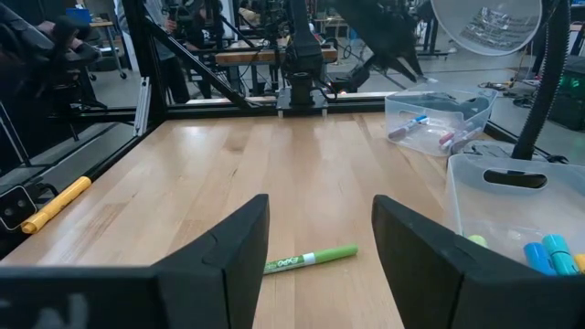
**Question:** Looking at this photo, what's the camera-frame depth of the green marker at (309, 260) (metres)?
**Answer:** Roughly 0.301m.

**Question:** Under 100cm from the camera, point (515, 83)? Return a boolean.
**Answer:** False

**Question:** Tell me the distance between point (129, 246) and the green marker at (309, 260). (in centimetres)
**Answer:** Roughly 21.4cm.

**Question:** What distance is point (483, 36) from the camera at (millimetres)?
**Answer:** Roughly 352mm.

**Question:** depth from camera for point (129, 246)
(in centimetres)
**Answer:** Roughly 34.6cm.

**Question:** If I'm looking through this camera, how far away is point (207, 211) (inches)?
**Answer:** Roughly 15.9in.

